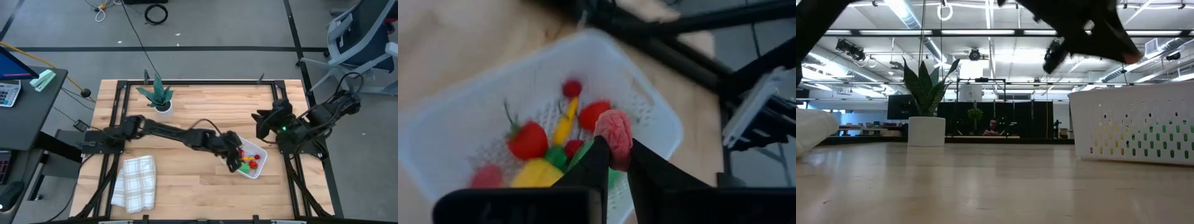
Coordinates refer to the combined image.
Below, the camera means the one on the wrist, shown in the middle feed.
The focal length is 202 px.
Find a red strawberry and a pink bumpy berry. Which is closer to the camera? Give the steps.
Red strawberry: at (527, 140), depth ≈ 22.0 cm
Pink bumpy berry: at (613, 129), depth ≈ 9.7 cm
Depths: 9.7 < 22.0
Answer: pink bumpy berry
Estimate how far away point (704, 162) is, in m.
0.34
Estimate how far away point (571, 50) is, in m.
0.33
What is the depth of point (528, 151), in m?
0.22
